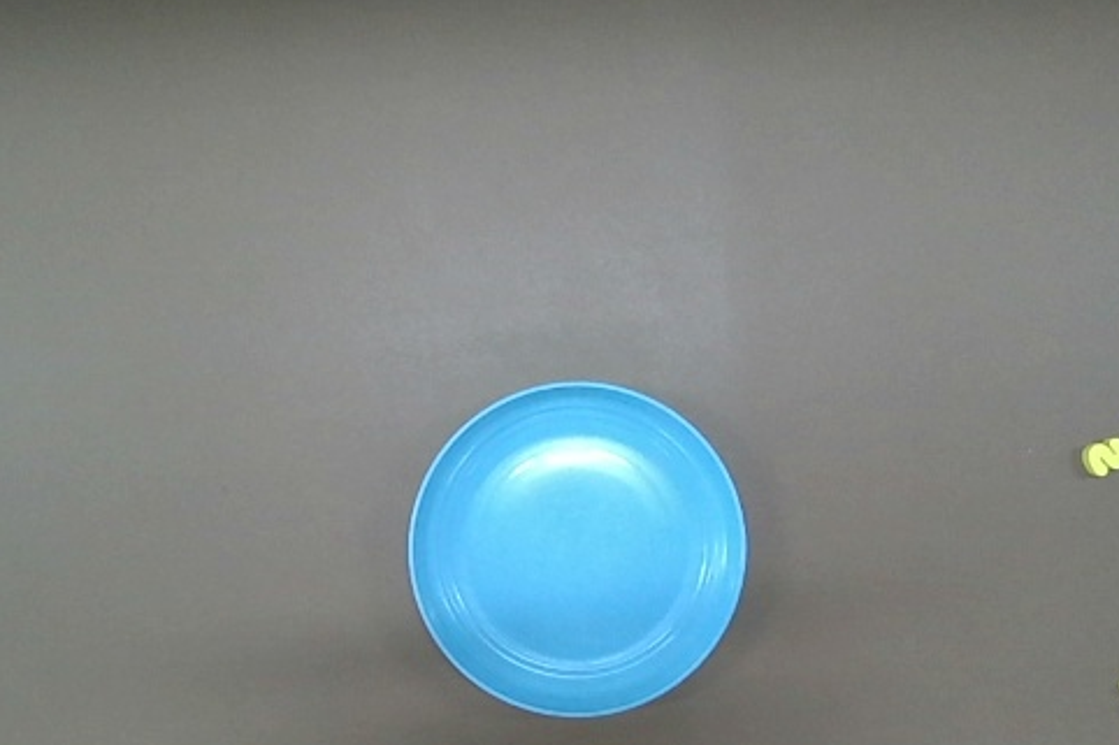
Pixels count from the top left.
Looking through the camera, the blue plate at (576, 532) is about 54.2cm away.
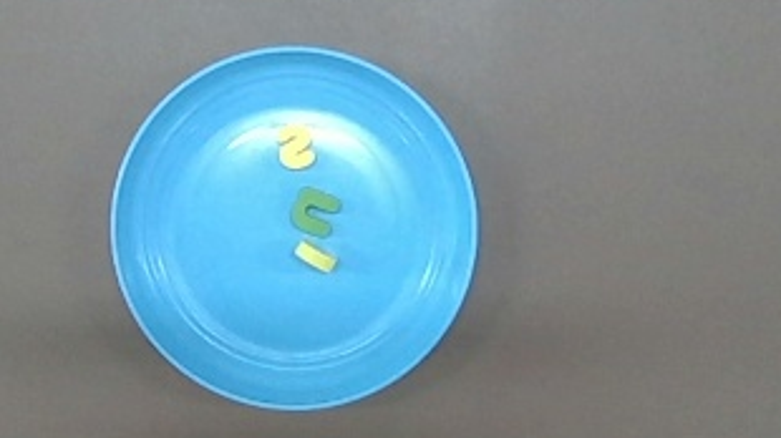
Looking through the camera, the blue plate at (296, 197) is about 53.8cm away.
